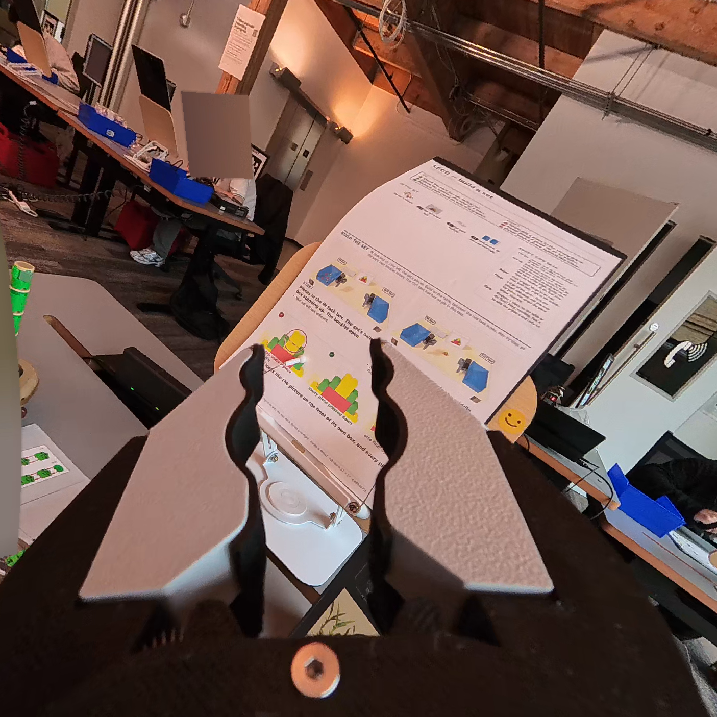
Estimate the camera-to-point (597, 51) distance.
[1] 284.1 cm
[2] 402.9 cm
2
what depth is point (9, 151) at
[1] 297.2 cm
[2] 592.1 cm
1
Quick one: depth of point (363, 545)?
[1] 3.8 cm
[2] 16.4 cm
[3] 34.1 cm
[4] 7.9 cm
3
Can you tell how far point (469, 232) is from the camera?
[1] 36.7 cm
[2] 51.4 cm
2
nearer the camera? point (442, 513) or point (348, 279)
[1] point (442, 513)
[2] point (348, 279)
1
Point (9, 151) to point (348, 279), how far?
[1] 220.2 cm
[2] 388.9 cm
2
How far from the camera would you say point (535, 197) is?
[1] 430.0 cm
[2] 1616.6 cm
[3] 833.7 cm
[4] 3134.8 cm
1
